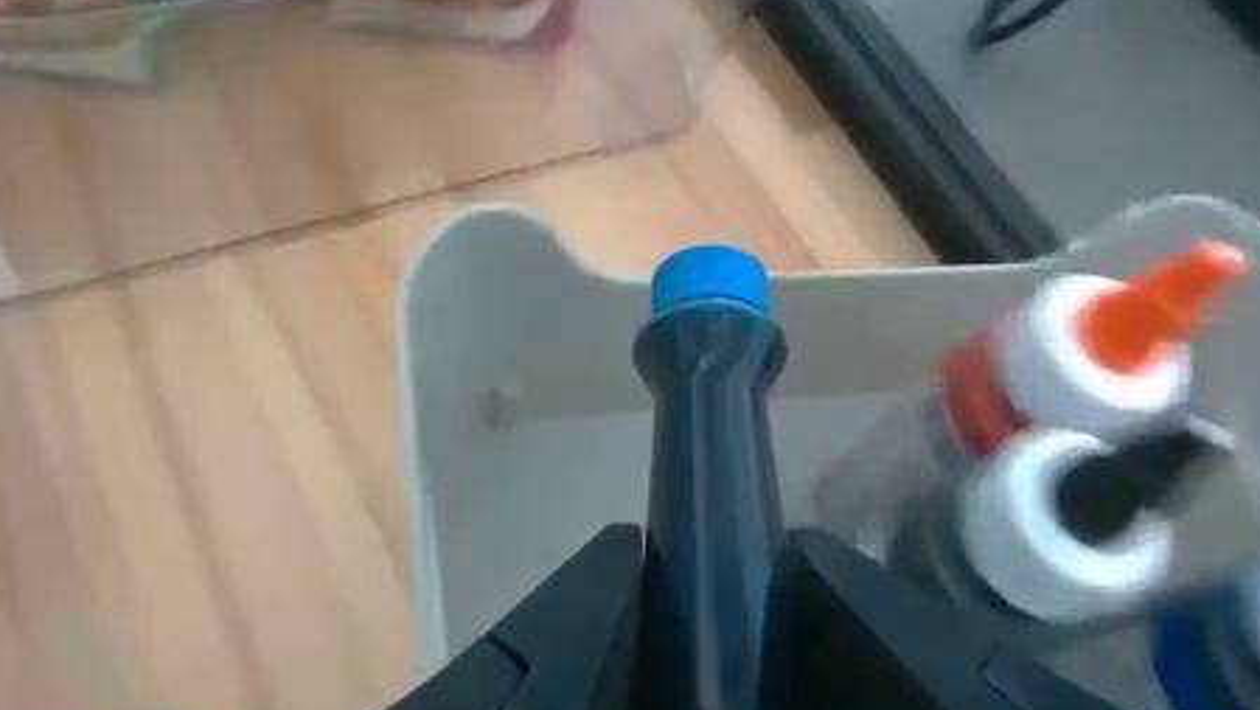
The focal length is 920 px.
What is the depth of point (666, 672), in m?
0.09
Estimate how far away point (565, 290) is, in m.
0.19
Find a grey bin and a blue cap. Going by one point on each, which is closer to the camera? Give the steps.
Grey bin: at (489, 259), depth ~ 17.0 cm
Blue cap: at (708, 284), depth ~ 11.6 cm
Compare the depths: 11.6 < 17.0
Answer: blue cap
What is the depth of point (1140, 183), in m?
1.63
